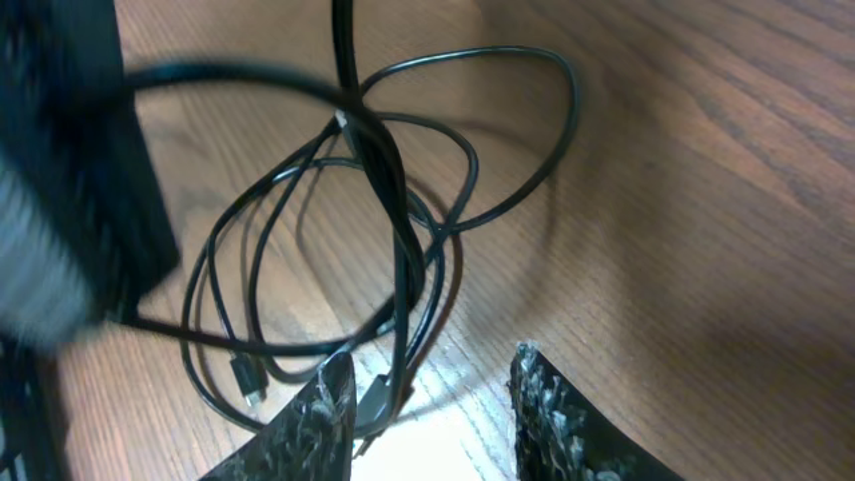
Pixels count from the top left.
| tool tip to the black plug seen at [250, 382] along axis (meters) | 0.110 |
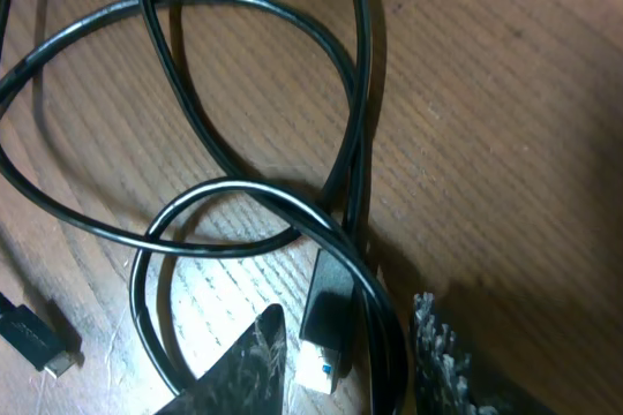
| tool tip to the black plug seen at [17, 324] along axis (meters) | 0.021 |
